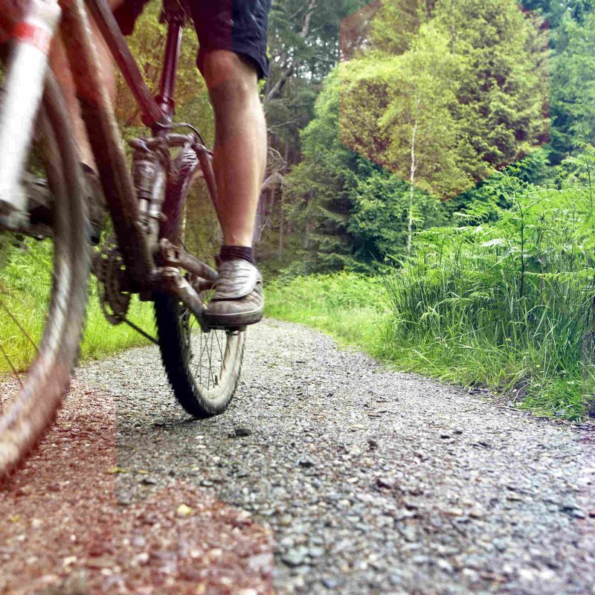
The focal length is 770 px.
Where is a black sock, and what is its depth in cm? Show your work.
Position in the image: (237, 253)
Edge pixels: (219, 252), (253, 255)
Apparent span = √((253 − 219)² + (255 − 252)²) = 34 px
Physical span ≈ 8.1 cm
Depth = focal length × physical span / apparent span = 770 × 8.1 / 34 = 183.4 cm
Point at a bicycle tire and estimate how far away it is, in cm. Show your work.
Position in the image: (181, 324)
Edge pixels: (181, 152), (205, 416)
Apparent span = √((205 − 181)² + (416 − 152)²) = 265 px
Physical span ≈ 63.9 cm
Depth = focal length × physical span / apparent span = 770 × 63.9 / 265 = 185.7 cm
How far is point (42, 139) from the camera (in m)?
1.32
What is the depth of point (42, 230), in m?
1.36
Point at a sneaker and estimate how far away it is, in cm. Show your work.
Position in the image: (236, 296)
Edge pixels: (224, 327), (248, 262)
Apparent span = √((248 − 224)² + (327 − 262)²) = 69 px
Physical span ≈ 15.9 cm
Depth = focal length × physical span / apparent span = 770 × 15.9 / 69 = 177.4 cm
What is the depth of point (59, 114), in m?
1.32
